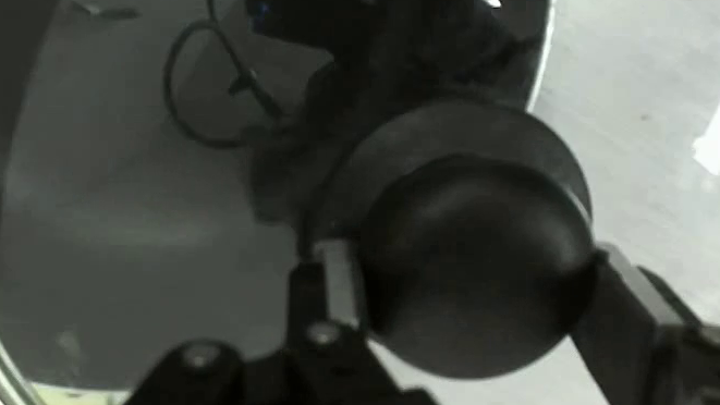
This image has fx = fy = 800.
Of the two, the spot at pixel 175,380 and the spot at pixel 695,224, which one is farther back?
the spot at pixel 695,224
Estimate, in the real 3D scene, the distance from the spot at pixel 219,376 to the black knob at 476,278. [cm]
6.3 cm
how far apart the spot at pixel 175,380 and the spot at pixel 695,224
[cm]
32.5 cm
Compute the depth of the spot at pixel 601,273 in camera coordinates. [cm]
15.8 cm
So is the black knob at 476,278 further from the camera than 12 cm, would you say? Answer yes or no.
yes
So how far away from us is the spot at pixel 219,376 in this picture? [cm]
11.2 cm
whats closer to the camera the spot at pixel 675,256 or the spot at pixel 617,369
the spot at pixel 617,369
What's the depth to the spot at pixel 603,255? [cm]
16.2 cm
